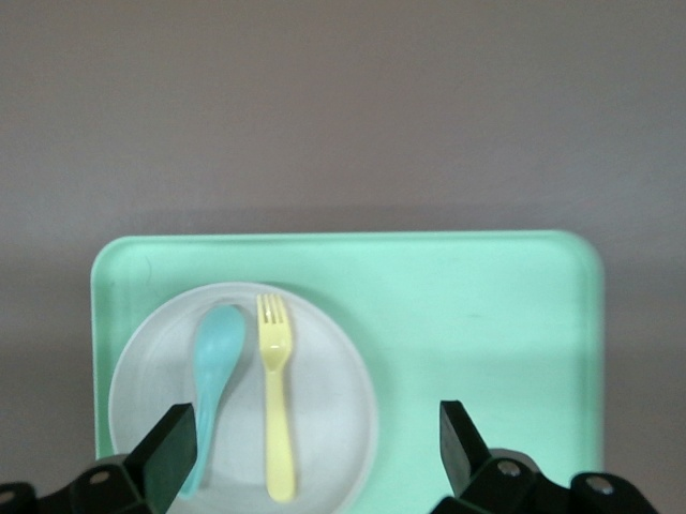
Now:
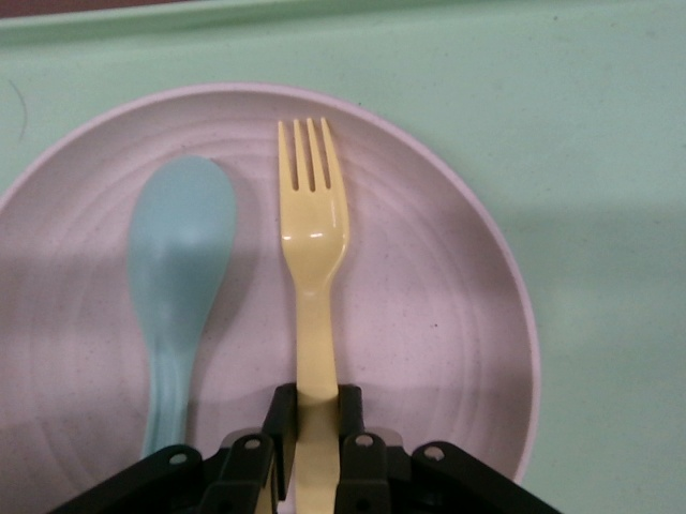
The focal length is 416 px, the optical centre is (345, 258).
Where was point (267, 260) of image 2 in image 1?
[258, 354]
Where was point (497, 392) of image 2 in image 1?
[367, 431]
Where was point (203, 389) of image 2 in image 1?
[221, 415]
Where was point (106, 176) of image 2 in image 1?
[186, 310]
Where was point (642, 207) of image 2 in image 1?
[448, 342]
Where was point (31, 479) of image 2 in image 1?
hidden
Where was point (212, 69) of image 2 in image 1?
[240, 258]
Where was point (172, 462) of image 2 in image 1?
on the gripper
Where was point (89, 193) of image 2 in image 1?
[178, 317]
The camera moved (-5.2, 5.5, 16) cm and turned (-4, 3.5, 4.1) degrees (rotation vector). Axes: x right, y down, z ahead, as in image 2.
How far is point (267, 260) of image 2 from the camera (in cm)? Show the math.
In image 1: (258, 354)
Lens distortion: small
Corrected for the turn = (258, 354) rotated by (4, -3.5, -4.1) degrees = (239, 332)
Disparity in y = 332 - 260 = 72 px
Pixels from centre = 332 - 258 = 74 px
Depth = (focal length · move down - pixels from centre · move ahead) / disparity = (416 · 5.5 - 74 · 16) / 72 = (2288 - 1184) / 72 = 1104 / 72 = 15.3 cm
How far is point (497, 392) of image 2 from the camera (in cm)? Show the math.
In image 1: (367, 431)
Lens distortion: small
Corrected for the turn = (367, 431) rotated by (4, -3.5, -4.1) degrees = (352, 396)
Disparity in x = 352 - 497 = -145 px
Pixels from centre = 352 - 345 = 7 px
Depth = (focal length · move right - pixels from centre · move ahead) / disparity = (416 · (-5.2) - 7 · 16) / (-145) = (-2163.2 - 112) / (-145) = -2275.2 / (-145) = 15.7 cm
